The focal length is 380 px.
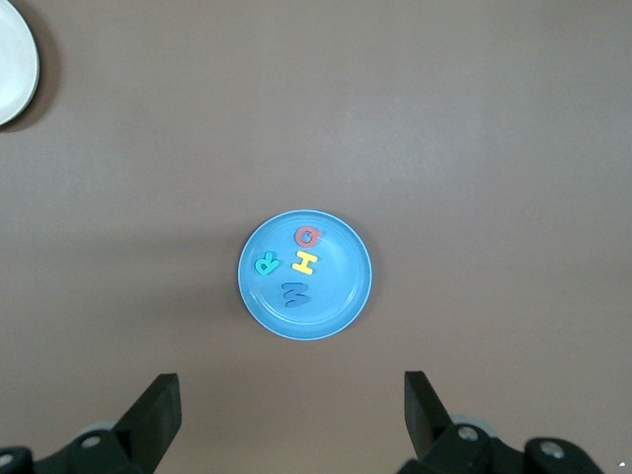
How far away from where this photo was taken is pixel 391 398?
61.3 cm

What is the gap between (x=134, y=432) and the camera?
11.3cm

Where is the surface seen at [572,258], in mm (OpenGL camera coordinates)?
(389, -30, -580)

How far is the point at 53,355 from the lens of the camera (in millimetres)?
610

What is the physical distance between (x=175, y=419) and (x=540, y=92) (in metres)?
0.619

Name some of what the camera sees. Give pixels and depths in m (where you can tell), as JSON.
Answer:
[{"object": "cream-white plate", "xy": [11, 59]}, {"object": "blue plate", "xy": [348, 298], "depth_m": 0.583}]

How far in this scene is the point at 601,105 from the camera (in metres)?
0.549

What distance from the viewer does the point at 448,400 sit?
24.13 inches

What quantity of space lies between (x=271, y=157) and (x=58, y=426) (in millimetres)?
565

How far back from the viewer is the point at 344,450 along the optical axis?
62.7 cm

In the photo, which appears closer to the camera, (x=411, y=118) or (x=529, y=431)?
(x=411, y=118)

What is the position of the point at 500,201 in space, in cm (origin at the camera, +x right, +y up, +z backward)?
(27.2, 5.5, -57.0)

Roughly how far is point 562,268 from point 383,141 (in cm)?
33.7

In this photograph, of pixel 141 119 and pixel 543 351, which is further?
pixel 543 351

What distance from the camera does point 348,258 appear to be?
57.6 centimetres

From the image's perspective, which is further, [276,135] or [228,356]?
[228,356]

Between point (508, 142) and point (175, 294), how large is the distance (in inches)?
21.77

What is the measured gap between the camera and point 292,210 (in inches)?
22.65
